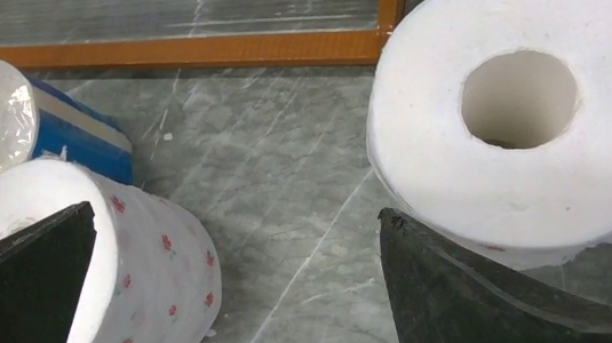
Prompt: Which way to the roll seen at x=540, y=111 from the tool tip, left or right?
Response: right

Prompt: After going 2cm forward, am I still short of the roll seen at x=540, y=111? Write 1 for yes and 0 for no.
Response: 1

